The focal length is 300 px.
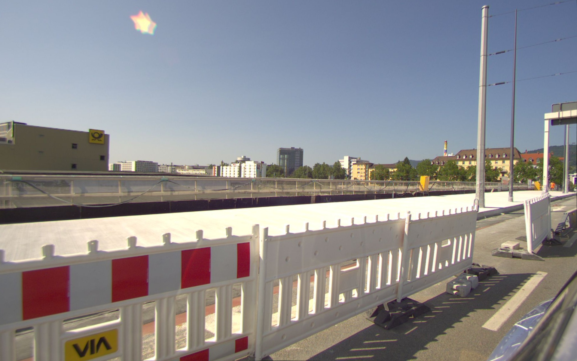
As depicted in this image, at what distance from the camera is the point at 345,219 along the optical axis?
908 cm

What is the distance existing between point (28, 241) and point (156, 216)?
10.7 ft

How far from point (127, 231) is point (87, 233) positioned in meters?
0.73

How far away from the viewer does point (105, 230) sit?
6603 mm

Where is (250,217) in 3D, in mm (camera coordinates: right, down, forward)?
(-1021, 1168, 9004)

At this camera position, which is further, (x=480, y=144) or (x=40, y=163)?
(x=40, y=163)

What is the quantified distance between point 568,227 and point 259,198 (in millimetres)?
10403

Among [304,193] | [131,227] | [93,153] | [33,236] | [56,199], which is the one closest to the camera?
[33,236]

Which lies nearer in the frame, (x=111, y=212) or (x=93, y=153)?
(x=111, y=212)

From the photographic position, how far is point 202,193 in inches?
425

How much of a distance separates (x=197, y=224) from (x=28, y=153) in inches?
3325

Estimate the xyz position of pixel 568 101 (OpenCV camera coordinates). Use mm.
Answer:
(26697, -6865, 28109)

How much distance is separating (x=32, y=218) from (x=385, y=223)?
31.3 ft

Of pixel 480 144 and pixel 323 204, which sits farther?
pixel 480 144

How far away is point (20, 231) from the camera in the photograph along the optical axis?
624 cm

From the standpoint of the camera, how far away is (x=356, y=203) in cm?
1405

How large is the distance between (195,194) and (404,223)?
22.8 ft

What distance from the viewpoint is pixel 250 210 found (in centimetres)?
1037

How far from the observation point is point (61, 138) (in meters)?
73.7

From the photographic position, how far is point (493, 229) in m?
9.23

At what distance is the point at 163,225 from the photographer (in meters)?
7.35

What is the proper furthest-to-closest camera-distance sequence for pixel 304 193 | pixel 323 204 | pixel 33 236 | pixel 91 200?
pixel 304 193 > pixel 323 204 > pixel 91 200 > pixel 33 236

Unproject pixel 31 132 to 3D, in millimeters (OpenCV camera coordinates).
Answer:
(-59053, -10041, 69634)
